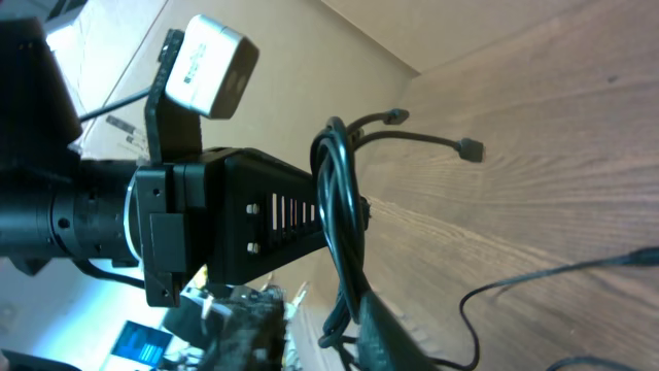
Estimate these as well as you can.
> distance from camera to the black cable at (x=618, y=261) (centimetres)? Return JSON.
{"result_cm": 30.2}
